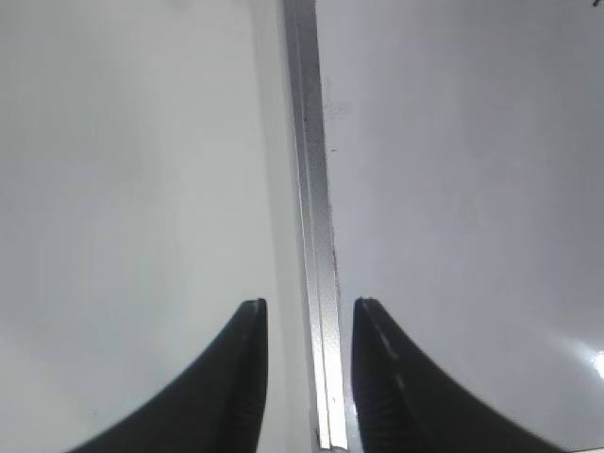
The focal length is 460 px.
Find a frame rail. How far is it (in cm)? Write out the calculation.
Position in the image: (316, 237)
Opposite edges: (302, 227), (331, 225)
Span in the image = √((331 - 302)² + (227 - 225)²) = 29 px
Physical span ≈ 2.0 cm
Depth = focal length · physical span / span in the image = 460 · 2.0 / 29 = 31.7 cm
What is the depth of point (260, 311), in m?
0.107
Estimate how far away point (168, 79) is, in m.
0.295
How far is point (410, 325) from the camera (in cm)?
33.3
